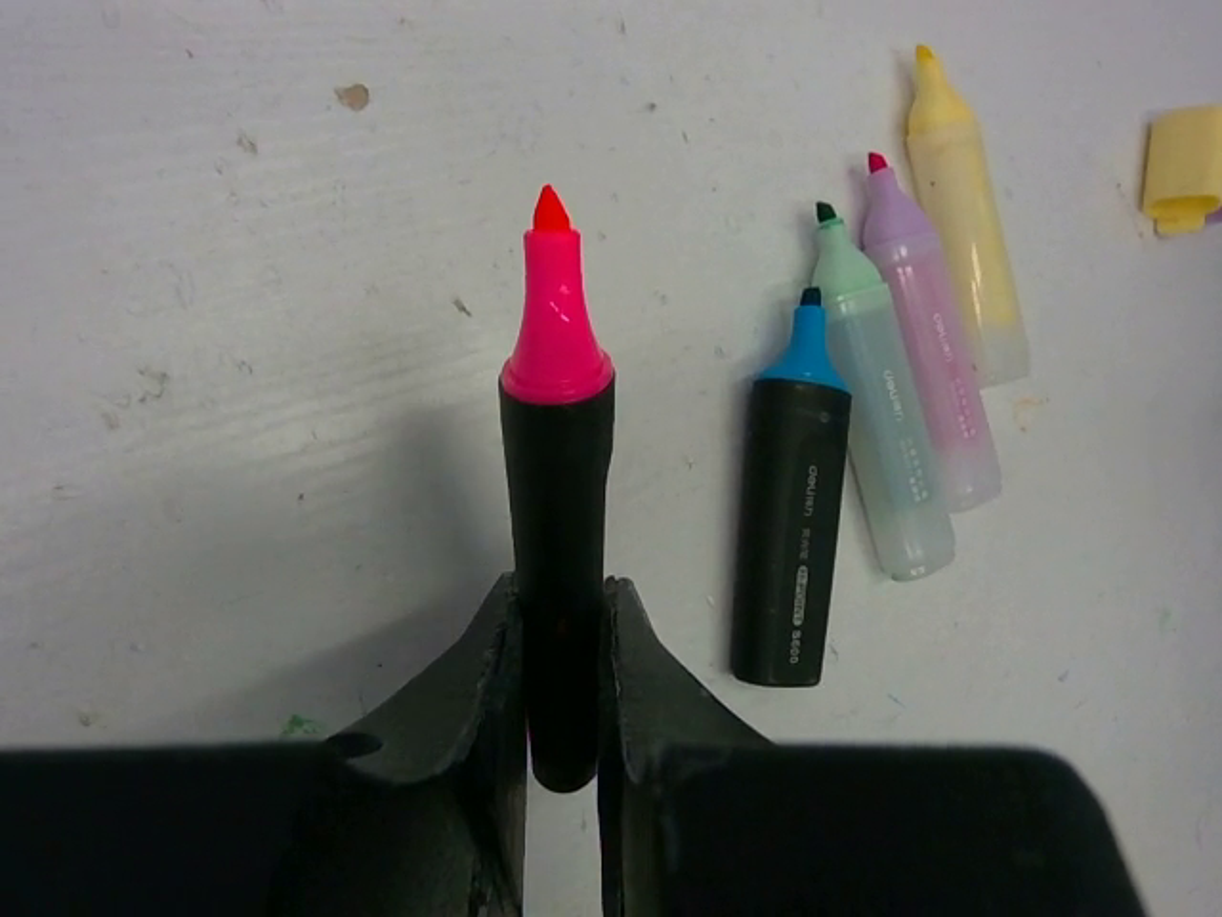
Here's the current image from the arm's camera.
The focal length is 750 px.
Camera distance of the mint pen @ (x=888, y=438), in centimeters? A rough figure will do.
I'd estimate 19 centimeters.
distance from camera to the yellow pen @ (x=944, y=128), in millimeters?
It's about 213 millimeters away.
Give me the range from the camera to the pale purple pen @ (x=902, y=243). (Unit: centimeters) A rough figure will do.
Around 20 centimeters.
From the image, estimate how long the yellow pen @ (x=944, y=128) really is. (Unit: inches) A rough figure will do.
About 4 inches, I think.
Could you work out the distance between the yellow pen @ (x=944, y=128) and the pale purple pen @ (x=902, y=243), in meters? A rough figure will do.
Looks like 0.04 meters.
